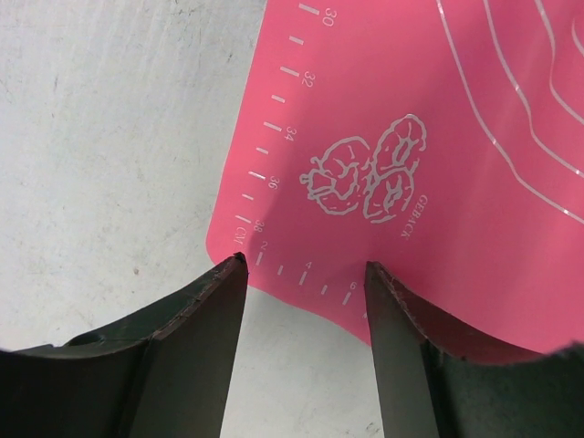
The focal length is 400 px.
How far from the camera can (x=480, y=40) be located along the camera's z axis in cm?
11.0

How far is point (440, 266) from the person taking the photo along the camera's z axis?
0.461 ft

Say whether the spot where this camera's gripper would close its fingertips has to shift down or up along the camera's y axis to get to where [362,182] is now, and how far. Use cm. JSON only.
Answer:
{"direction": "up", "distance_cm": 3.2}

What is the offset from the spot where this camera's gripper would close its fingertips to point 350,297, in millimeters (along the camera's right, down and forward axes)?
(19, 12, 7)

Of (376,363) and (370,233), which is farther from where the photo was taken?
(370,233)

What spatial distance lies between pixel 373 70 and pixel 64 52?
0.111m

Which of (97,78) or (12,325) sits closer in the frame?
(97,78)

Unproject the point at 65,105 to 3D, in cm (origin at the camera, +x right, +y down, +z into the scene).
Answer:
(-8.6, -4.3, 15.6)

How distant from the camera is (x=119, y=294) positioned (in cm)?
18.8

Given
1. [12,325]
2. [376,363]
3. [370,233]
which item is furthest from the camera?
[12,325]

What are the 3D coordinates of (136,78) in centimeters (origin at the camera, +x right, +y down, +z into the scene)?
(-5.5, -5.0, 14.4)

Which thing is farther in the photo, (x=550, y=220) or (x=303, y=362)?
(x=303, y=362)

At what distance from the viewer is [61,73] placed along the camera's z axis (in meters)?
0.151

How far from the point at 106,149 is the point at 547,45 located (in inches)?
6.10

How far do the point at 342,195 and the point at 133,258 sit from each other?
98 mm

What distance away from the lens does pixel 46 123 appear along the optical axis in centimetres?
16.2

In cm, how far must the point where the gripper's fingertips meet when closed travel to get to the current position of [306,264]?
0.5

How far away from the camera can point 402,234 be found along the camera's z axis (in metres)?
0.140

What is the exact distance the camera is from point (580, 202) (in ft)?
0.391

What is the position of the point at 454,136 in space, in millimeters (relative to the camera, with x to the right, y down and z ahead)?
(52, -26, 122)

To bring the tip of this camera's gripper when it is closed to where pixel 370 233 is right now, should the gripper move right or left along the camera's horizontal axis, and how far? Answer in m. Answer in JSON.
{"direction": "right", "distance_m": 0.024}

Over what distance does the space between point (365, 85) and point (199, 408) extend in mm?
103

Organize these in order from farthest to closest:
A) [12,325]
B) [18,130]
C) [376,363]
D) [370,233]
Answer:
[12,325] → [18,130] → [370,233] → [376,363]

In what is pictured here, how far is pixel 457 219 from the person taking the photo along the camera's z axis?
0.433 ft

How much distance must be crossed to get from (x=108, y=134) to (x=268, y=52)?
2.83 inches

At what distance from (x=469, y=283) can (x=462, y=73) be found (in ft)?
0.239

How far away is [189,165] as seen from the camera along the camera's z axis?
152 millimetres
